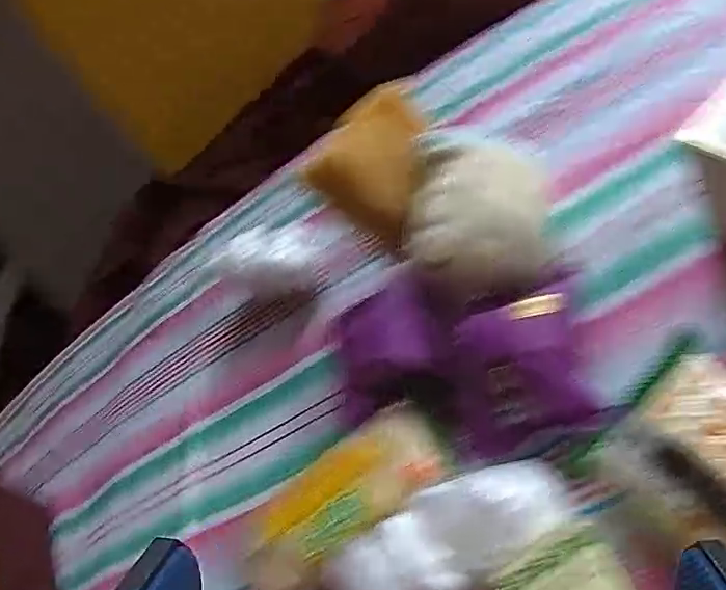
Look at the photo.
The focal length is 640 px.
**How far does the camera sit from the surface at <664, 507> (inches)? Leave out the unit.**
6.1

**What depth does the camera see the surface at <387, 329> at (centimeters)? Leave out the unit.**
25.7

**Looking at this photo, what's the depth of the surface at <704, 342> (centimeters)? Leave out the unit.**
19.8

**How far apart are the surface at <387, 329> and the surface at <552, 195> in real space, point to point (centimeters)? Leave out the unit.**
10.2

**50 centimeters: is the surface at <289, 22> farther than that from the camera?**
Yes.

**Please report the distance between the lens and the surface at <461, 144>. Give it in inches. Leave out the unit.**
10.5

